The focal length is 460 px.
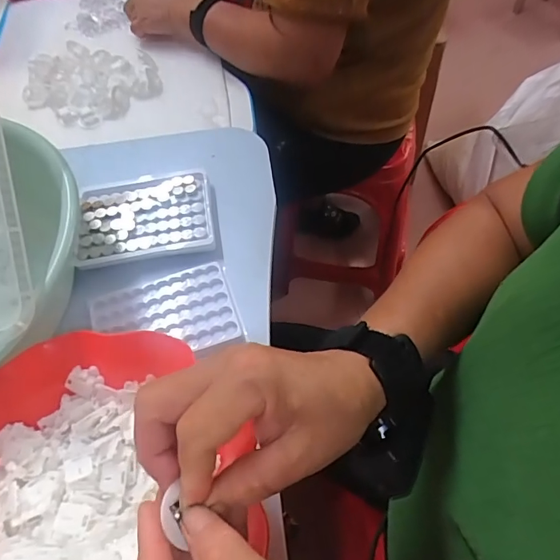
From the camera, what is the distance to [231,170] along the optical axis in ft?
1.727

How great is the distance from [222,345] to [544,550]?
10.02 inches

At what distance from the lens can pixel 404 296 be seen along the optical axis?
0.296 m

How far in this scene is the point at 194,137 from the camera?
1.716 feet

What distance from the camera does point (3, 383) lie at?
319 mm

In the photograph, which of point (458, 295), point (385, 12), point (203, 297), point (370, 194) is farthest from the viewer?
point (370, 194)

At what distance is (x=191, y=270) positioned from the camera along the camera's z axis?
41.7 centimetres

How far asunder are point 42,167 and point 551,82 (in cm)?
131.1

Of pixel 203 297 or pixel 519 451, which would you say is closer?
pixel 519 451

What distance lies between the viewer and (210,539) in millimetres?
193

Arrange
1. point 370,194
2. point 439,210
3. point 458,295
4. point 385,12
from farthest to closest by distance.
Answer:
point 439,210, point 370,194, point 385,12, point 458,295

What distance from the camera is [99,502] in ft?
0.997

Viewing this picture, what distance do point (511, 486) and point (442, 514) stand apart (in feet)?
0.246

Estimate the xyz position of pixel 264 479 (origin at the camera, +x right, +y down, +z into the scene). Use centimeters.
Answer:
(-0.7, 9.2, 21.2)

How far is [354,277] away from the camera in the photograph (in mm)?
1103

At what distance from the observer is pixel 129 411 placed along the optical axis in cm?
33.2

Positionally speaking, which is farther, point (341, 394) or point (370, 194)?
point (370, 194)

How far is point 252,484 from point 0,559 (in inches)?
7.06

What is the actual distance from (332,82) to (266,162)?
0.779 feet

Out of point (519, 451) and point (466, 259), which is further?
point (466, 259)

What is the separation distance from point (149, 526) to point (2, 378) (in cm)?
17.7

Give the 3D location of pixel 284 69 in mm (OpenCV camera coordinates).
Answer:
(6, -281, 611)

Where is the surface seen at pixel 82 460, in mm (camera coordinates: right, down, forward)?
(-136, 125, 316)
